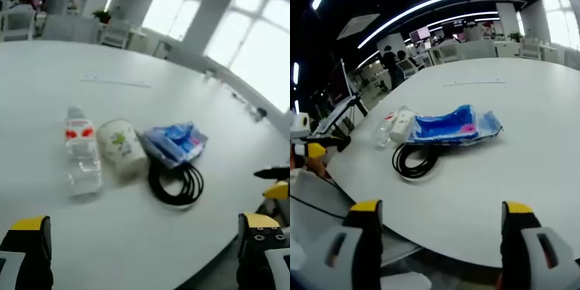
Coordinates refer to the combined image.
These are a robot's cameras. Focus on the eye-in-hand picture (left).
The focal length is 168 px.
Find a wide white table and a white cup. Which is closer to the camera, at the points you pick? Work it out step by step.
Wide white table: pixel (13, 102), depth: about 31.4 cm
White cup: pixel (121, 145), depth: about 26.5 cm
Compare the depths: 26.5 < 31.4
Answer: white cup
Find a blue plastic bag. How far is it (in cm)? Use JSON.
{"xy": [177, 141], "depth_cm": 33.1}
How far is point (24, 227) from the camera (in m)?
0.08
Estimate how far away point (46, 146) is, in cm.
27.1
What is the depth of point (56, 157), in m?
0.26
